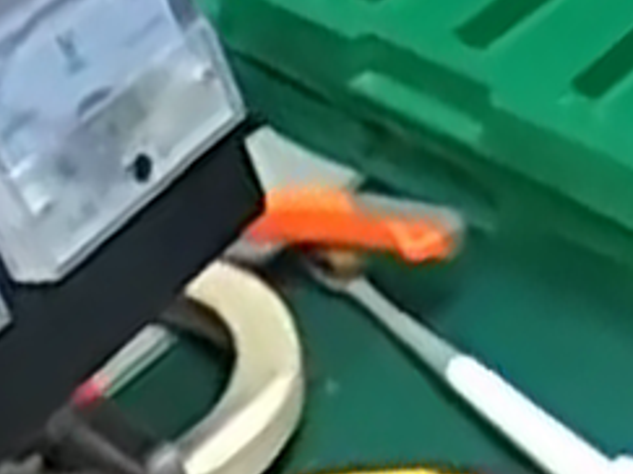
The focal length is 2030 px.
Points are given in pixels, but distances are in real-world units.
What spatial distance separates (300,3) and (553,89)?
3.52 inches

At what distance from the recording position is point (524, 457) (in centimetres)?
51.6

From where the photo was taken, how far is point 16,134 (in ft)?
1.335

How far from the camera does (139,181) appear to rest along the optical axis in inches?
16.77

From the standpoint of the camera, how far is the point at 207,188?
465 mm

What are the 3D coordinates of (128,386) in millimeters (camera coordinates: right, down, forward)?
(-52, 42, 582)

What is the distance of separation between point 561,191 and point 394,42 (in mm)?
65

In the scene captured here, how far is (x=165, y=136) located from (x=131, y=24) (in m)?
0.025

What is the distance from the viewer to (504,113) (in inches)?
22.27

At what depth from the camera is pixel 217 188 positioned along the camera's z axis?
46.7 cm

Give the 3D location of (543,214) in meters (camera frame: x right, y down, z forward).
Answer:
(0.064, -0.006, 0.574)

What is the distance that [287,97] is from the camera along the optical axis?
0.625 m

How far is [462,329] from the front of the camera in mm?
602

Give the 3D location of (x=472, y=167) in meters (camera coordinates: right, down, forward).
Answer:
(0.045, -0.020, 0.585)

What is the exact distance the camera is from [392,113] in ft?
1.942
